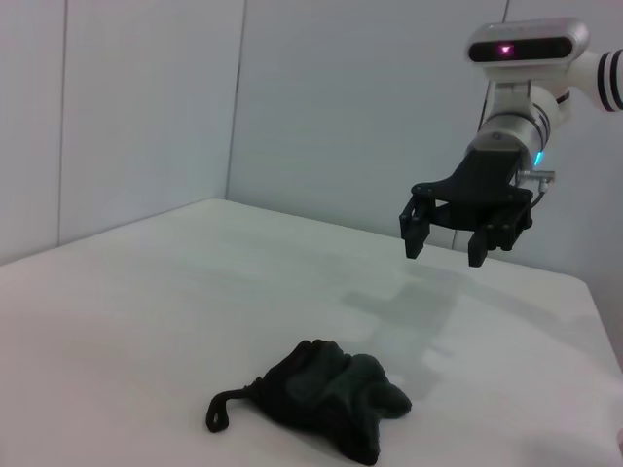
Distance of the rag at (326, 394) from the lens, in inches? The rag at (326, 394) has a depth from the camera of 16.3 inches.
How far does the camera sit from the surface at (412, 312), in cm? From the lens, the surface at (412, 312) is about 64.1 centimeters away.
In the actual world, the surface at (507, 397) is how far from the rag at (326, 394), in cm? Measured point to point, the surface at (507, 397) and the rag at (326, 394) are 17.3 centimeters apart.
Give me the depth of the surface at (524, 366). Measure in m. The z-distance from the camera to the surface at (524, 366) is 0.555 meters.
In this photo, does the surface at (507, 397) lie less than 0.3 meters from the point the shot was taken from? no
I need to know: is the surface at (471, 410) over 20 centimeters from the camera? yes
